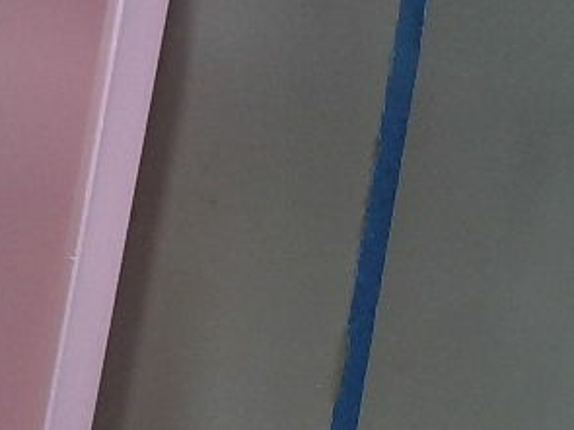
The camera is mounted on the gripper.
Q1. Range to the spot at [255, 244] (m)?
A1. 0.339 metres

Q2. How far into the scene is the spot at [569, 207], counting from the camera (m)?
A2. 0.336 metres

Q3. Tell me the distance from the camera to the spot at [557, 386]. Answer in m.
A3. 0.337 metres

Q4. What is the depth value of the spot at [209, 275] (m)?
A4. 0.340 metres

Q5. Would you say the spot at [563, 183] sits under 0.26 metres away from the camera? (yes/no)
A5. no

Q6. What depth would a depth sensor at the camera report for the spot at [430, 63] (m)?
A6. 0.336 metres

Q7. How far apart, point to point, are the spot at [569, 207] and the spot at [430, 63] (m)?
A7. 0.074 metres

